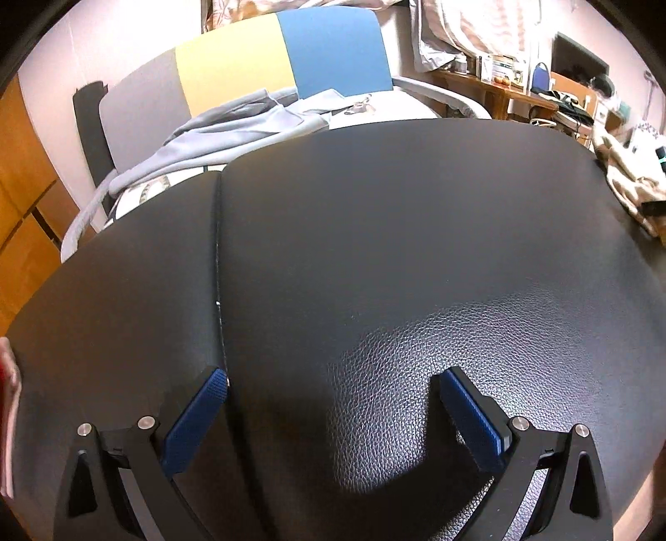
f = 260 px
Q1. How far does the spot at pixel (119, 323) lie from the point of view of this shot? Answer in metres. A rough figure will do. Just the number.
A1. 0.15

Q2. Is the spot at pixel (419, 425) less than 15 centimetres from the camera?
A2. Yes.

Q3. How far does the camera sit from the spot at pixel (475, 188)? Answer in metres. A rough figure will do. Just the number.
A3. 0.18

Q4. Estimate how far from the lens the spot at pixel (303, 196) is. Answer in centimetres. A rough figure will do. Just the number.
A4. 19

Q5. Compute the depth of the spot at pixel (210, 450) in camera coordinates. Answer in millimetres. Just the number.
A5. 94

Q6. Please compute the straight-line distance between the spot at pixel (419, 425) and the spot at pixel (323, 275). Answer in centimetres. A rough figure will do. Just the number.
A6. 9

